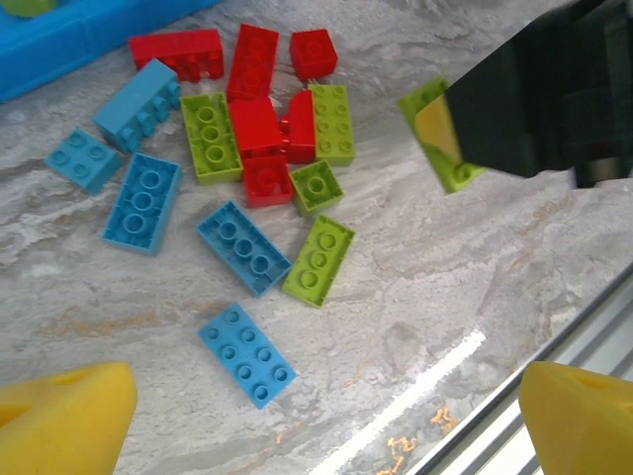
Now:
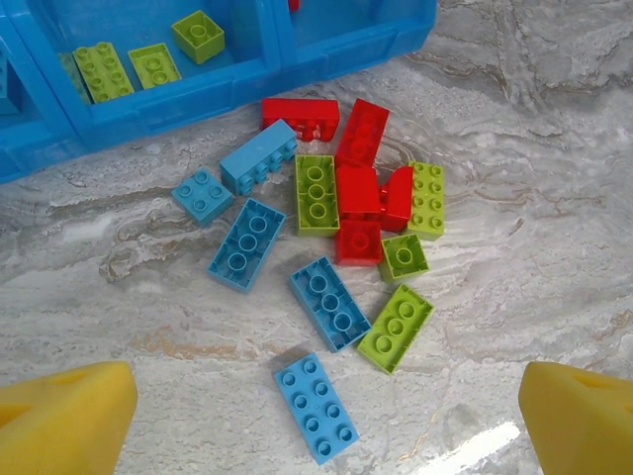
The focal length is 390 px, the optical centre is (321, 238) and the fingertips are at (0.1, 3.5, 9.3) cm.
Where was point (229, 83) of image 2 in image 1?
[79, 23]
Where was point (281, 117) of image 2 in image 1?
[154, 56]
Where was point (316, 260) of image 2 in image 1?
[222, 206]
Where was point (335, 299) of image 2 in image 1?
[249, 243]
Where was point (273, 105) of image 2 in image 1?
[143, 44]
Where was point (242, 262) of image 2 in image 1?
[140, 223]
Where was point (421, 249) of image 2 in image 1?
[333, 176]
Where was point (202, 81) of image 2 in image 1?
[41, 25]
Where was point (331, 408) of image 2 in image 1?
[262, 352]
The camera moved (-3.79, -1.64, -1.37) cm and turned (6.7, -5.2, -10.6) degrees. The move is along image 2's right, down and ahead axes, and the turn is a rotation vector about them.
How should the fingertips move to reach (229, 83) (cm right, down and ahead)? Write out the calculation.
In image 1: (79, 23)
Lens distortion: small
Without the rotation = (79, 23) rotated by (-6.7, 5.2, 10.6) degrees = (172, 54)
Parallax in x = 172 - 229 = -57 px
Pixels from centre = 172 - 321 = -149 px
Depth = (focal length * move right - pixels from centre * move ahead) / parallax = (390 * (-3.79) - (-149) * (-1.37)) / (-57) = (-1478.1 - 204.13) / (-57) = -1682.23 / (-57) = 29.5 cm
Right of the camera = (x - centre x) * depth / focal length = (229 - 321) * 29.5 / 390 = -7.0 cm
Down from the camera = (y - centre y) * depth / focal length = (83 - 238) * 29.5 / 390 = -11.7 cm
From the fingertips = (right, down, depth) - fingertips = (-7.0, -11.7, 29.5) - (0.1, 3.5, 9.3) = (-7.1, -15.2, 20.2) cm
Between the fingers? no
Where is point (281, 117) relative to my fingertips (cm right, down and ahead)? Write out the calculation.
In image 1: (154, 56)
Lens distortion: small
Without the rotation = (154, 56) rotated by (-6.7, 5.2, 10.6) degrees = (230, 91)
Parallax in x = 230 - 281 = -51 px
Pixels from centre = 230 - 321 = -91 px
Depth = (focal length * move right - pixels from centre * move ahead) / parallax = (390 * (-3.79) - (-91) * (-1.37)) / (-51) = (-1478.1 - 124.67) / (-51) = -1602.77 / (-51) = 31.4 cm
Right of the camera = (x - centre x) * depth / focal length = (281 - 321) * 31.4 / 390 = -3.2 cm
Down from the camera = (y - centre y) * depth / focal length = (117 - 238) * 31.4 / 390 = -9.7 cm
From the fingertips = (right, down, depth) - fingertips = (-3.2, -9.7, 31.4) - (0.1, 3.5, 9.3) = (-3.3, -13.2, 22.1) cm
Between the fingers? no
